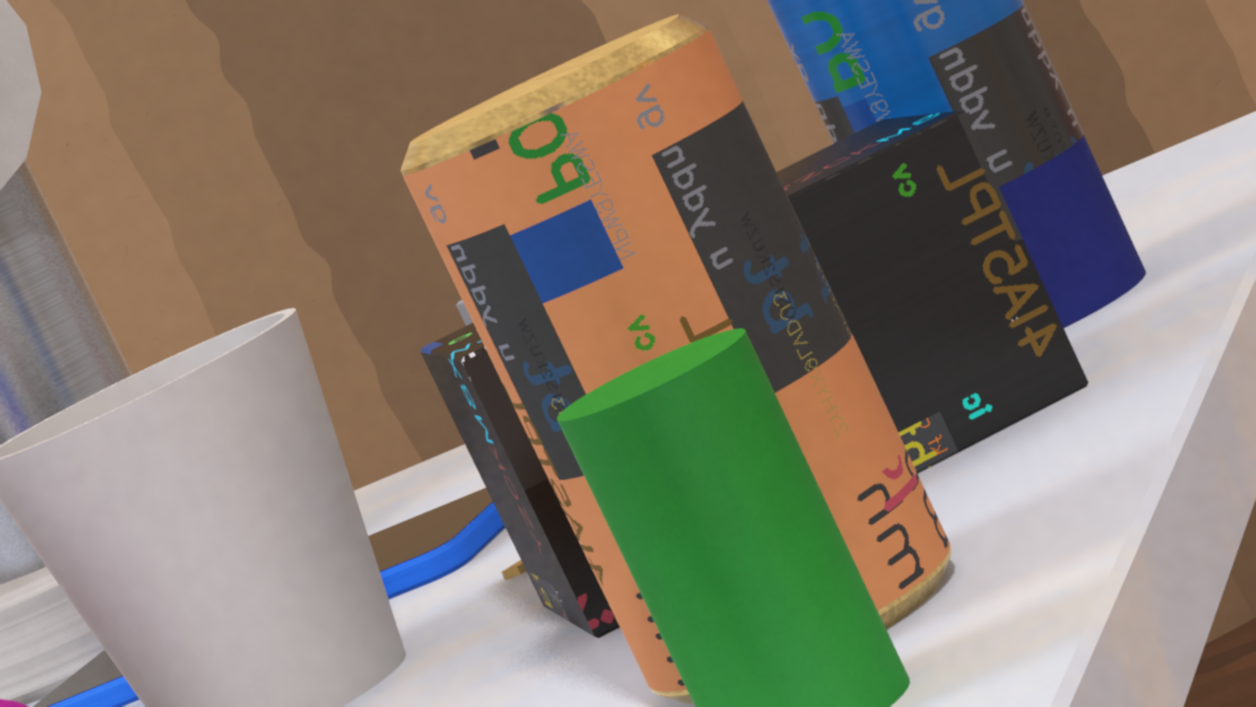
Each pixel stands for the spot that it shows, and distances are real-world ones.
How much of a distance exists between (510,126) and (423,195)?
0.03 meters

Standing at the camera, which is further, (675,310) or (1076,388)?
(1076,388)

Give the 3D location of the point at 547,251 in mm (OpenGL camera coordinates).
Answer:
(-15, 19, -658)

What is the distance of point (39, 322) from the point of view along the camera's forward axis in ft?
3.62

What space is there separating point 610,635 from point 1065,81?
2790 millimetres

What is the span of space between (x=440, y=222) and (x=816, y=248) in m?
0.15

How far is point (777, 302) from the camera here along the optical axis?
666 millimetres

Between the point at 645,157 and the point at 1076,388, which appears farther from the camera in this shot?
the point at 1076,388

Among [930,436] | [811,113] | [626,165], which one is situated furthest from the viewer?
[811,113]

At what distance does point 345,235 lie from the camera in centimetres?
338.7

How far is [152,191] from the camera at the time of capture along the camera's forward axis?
334.9 cm

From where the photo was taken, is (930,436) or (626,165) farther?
(930,436)

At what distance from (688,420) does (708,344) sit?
0.99 inches

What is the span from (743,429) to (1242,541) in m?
3.03

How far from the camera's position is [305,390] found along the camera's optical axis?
856 millimetres

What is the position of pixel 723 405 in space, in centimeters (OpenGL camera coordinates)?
(1.6, -0.9, -60.7)

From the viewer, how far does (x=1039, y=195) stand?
895 mm

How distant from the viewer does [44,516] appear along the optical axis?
84.3 cm

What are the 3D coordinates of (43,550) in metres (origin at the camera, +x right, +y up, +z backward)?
(-0.142, -0.048, -0.854)

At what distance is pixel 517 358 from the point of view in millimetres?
672

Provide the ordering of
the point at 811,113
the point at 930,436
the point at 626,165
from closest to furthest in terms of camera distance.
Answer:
the point at 626,165, the point at 930,436, the point at 811,113

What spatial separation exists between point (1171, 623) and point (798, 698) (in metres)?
0.08

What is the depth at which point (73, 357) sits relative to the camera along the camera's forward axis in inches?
43.65
